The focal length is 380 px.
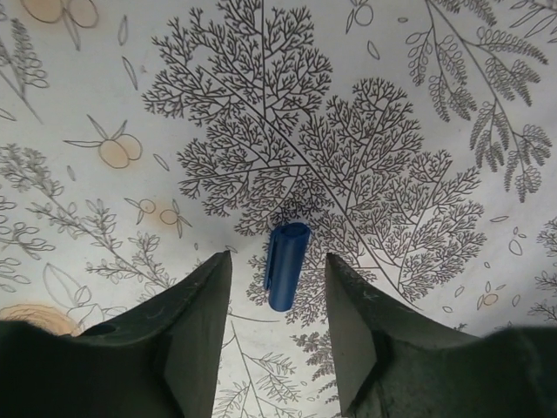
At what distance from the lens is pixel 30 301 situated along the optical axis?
163 millimetres

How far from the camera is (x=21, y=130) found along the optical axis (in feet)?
0.406

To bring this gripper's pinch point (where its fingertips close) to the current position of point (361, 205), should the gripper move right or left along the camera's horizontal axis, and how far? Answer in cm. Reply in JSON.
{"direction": "right", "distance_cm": 3.4}

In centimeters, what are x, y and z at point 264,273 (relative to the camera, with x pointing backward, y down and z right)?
(-16.3, 2.8, -0.6)

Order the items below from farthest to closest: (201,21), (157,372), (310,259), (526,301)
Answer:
(526,301) > (310,259) > (201,21) > (157,372)

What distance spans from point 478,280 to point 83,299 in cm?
18.0

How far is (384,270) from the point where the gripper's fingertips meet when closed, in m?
0.052

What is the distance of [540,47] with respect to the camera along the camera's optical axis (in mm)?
121

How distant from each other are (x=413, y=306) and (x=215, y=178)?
0.379ft

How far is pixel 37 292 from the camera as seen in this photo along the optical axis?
16.0 cm

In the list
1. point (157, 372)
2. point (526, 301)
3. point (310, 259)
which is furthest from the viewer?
point (526, 301)

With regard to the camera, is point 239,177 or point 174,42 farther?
point 239,177

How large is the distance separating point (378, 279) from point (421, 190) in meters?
0.047

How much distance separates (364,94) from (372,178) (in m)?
0.032

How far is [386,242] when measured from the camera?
0.159m

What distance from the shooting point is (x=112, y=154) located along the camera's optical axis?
0.130 m

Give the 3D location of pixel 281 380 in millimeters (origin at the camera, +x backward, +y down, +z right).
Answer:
(-205, 95, 2)

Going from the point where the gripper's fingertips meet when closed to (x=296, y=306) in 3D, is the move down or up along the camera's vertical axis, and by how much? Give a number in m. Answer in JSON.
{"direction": "down", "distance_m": 0.025}

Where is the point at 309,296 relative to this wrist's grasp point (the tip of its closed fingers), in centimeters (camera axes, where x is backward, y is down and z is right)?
(-2.3, 2.0, 1.5)

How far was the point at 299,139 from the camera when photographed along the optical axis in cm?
13.2

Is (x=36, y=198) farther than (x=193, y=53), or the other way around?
(x=36, y=198)

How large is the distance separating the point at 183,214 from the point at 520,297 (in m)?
0.167

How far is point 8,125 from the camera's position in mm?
123

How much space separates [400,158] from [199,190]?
0.076 metres

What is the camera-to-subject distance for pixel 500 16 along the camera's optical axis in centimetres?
11.5

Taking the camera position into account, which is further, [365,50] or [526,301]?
[526,301]

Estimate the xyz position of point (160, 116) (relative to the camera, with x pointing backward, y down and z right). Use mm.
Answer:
(-124, -31, -39)
